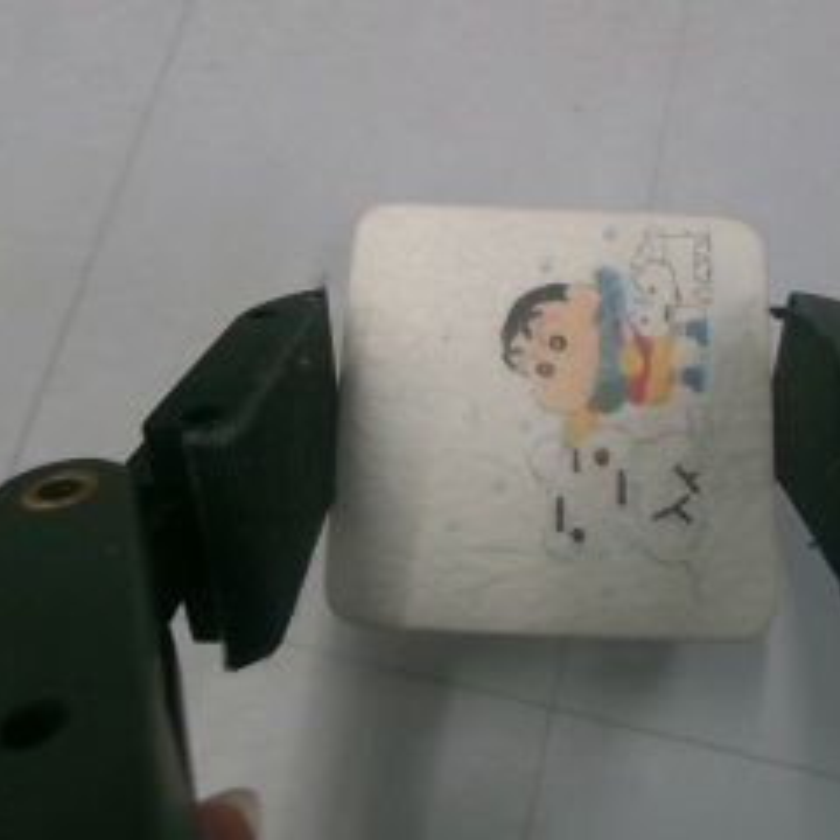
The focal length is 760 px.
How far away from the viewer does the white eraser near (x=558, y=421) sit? 96 mm.
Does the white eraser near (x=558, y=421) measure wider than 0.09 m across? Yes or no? No.
